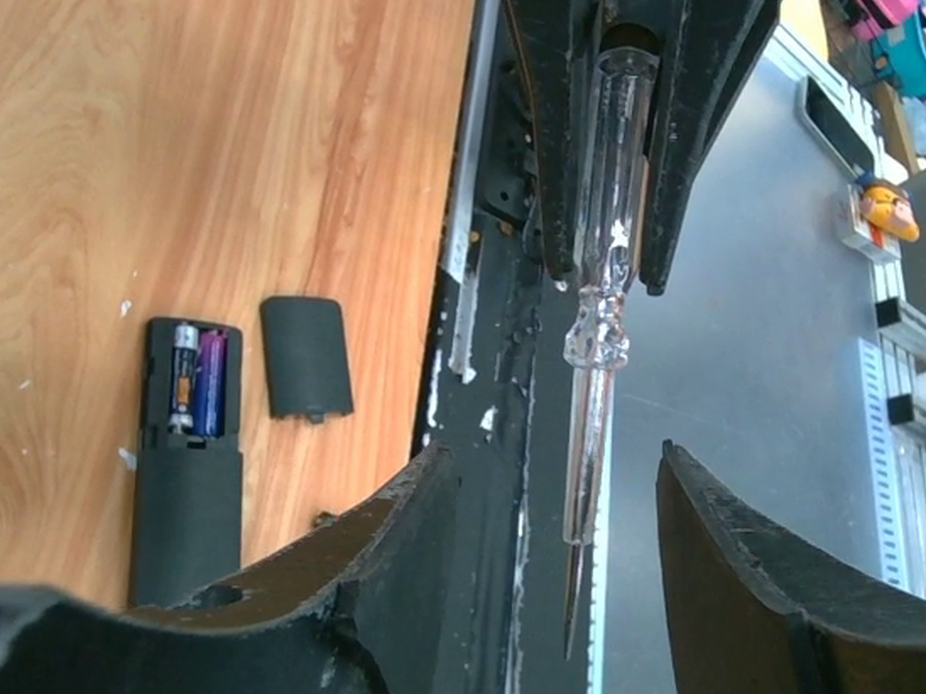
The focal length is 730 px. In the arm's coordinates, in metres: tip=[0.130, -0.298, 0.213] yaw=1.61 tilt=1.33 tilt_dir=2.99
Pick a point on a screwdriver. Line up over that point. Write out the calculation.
Screwdriver: pixel (612, 179)
Where the gripper would land: (557, 453)
Offset right in the image ≈ -0.006 m (measured parallel to the ground, though from here the point appears right of the landing spot)
Offset up in the image ≈ 0.050 m
Image right, in the arm's axes = (cos(yaw), sin(yaw)) = (cos(1.61), sin(1.61)) = (-0.039, 0.999)
Image up, in the arm's axes = (-sin(yaw), cos(yaw)) = (-0.999, -0.039)
Move = offset right * image right + offset up * image up = -0.006 * (-0.039, 0.999) + 0.050 * (-0.999, -0.039) = (-0.050, -0.008) m
New position = tip + move = (0.130, -0.298) + (-0.050, -0.008) = (0.080, -0.306) m
Distance to move = sqrt((-0.050)^2 + (-0.008)^2) = 0.051 m
Already lined up (within 0.02 m)? 0.051 >= 0.02, so no
